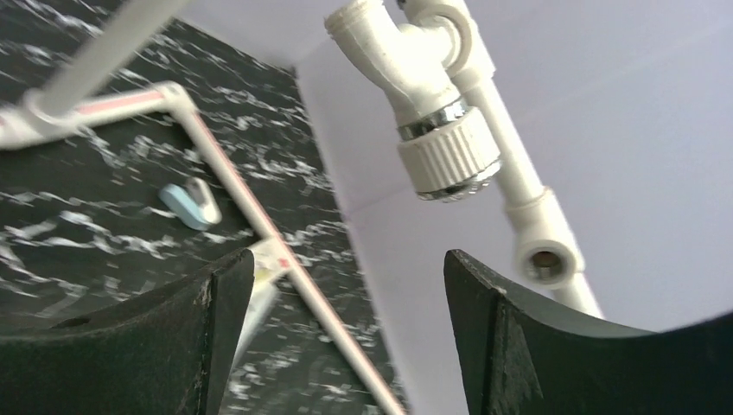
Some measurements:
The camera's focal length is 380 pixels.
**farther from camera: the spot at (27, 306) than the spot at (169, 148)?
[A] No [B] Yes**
[A]

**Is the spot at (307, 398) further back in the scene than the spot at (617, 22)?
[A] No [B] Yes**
[A]

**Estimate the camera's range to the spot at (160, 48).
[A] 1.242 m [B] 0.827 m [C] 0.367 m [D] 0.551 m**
[D]

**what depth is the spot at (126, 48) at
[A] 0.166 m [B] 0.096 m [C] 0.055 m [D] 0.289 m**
[D]

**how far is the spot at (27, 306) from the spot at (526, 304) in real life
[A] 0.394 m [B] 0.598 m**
[A]

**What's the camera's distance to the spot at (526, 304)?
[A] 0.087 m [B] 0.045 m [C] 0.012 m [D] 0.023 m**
[A]

